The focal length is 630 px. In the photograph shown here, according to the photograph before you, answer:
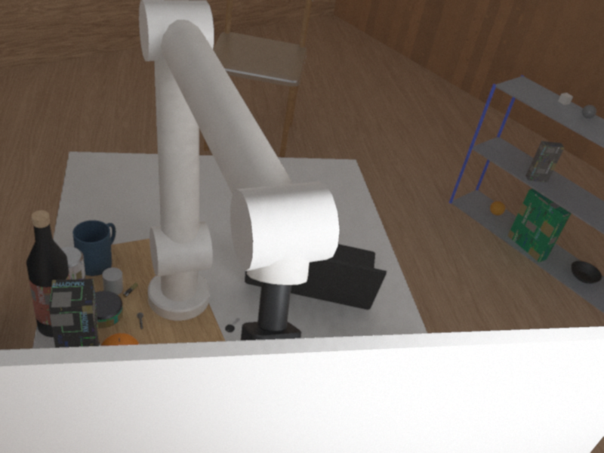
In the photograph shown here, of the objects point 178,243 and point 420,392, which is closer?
point 420,392

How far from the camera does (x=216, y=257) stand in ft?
5.203

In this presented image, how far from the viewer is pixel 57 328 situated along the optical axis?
45.86 inches

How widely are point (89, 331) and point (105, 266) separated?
12.34 inches

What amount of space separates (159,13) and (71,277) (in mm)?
594

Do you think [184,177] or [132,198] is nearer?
[184,177]

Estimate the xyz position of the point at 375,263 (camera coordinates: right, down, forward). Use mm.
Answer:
(194, 98, 1658)

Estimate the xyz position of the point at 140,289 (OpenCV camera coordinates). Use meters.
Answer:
(-0.377, 0.147, 1.465)

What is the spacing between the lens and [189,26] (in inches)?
42.88

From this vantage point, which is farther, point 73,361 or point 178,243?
point 178,243

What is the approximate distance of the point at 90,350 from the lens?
63.5 centimetres

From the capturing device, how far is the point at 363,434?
31.66 inches

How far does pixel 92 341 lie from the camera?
47.53 inches

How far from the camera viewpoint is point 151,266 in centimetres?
152.9

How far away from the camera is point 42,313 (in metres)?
1.280

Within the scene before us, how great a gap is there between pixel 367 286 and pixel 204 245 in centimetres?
37.8

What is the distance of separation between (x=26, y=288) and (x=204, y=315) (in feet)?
3.807
